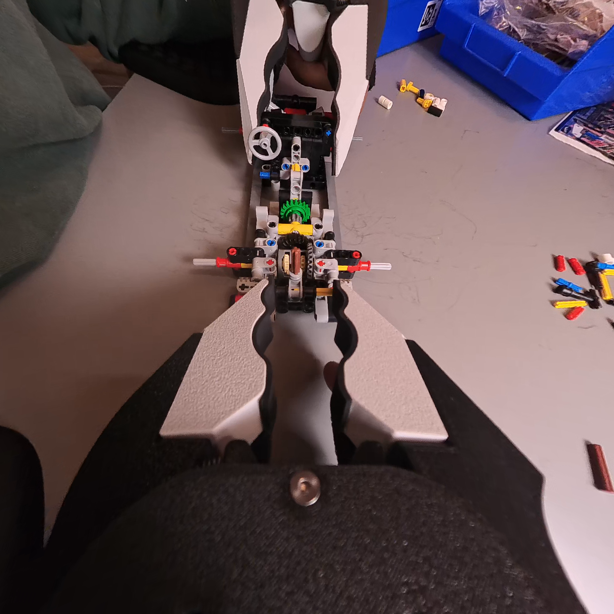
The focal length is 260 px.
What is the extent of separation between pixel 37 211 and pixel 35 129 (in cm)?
5.6

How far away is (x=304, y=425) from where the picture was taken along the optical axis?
0.483 feet

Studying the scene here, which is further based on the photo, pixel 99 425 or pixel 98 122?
pixel 98 122

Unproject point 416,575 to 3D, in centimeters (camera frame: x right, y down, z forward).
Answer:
(1.7, 4.1, 4.0)

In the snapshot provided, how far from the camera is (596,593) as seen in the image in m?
0.123

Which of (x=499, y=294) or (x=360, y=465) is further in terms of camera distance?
(x=499, y=294)

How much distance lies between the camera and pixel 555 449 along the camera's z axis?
15.1 centimetres

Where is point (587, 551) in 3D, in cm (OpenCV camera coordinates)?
(14.2, 12.3, 13.0)

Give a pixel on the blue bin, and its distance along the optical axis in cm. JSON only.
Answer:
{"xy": [518, 66], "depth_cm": 29.6}

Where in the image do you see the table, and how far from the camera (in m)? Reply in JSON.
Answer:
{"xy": [432, 216], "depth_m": 0.231}

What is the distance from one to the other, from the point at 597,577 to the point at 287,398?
174 millimetres

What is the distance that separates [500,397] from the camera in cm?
16.2

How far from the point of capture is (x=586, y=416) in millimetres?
161

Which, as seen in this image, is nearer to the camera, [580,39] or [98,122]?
[98,122]

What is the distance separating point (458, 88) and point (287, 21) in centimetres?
26.9

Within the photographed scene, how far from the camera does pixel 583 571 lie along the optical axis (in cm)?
12.6

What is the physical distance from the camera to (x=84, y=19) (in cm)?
26.9

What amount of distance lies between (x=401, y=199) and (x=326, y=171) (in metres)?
0.074

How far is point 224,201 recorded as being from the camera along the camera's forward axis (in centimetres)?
22.2
